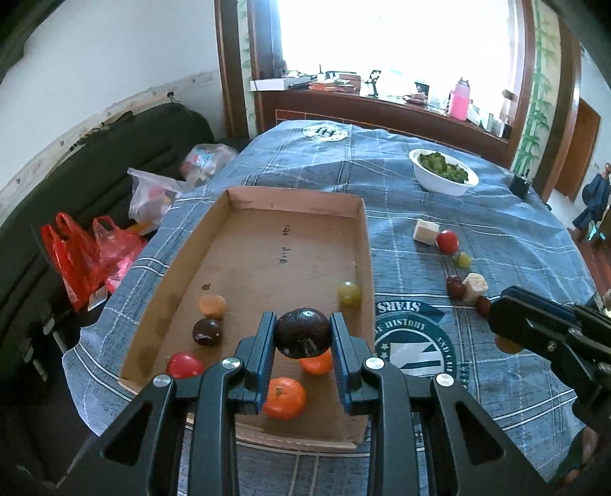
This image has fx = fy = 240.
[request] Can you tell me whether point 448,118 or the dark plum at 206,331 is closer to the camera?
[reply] dark plum at 206,331
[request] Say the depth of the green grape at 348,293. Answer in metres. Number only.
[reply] 0.226
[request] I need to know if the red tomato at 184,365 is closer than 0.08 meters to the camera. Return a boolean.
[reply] false
